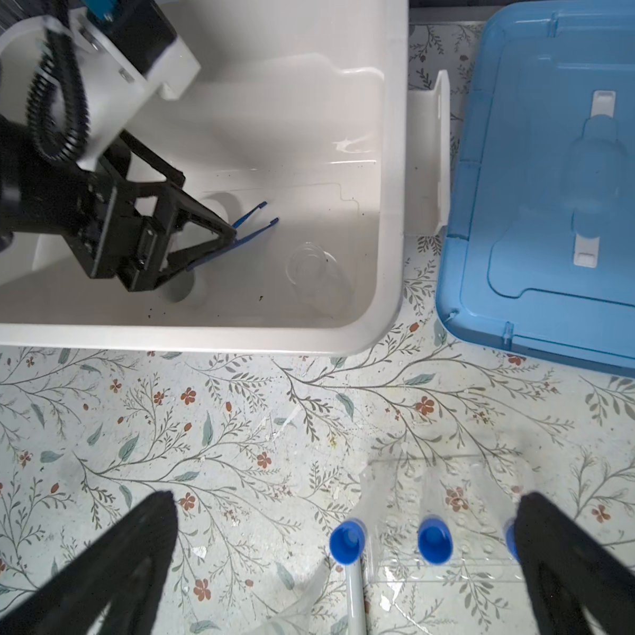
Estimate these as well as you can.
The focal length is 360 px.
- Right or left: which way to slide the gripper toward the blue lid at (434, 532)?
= right
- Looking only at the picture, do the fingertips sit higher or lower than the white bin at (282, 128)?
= lower
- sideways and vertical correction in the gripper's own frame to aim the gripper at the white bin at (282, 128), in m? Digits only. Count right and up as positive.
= [-0.058, 0.078]
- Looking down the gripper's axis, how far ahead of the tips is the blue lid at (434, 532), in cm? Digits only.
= 3.9
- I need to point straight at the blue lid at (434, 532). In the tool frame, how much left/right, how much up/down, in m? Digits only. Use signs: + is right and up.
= [0.041, -0.068]
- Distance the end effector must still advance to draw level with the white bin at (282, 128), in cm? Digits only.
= 32.7
